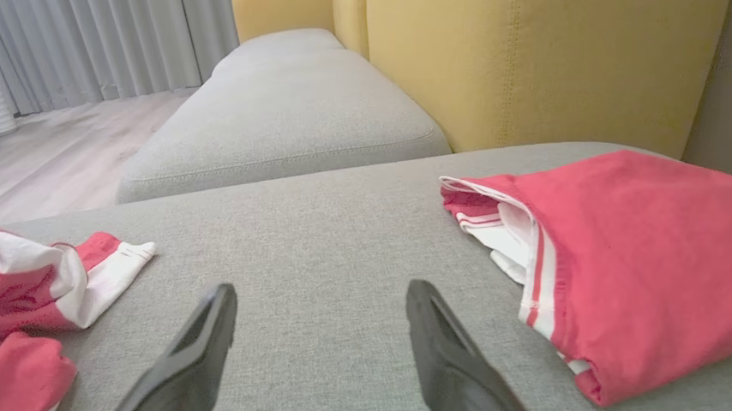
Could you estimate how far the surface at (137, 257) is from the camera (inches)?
11.7 in
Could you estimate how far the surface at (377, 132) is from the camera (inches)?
27.8 in
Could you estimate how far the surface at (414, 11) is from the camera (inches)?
37.5 in
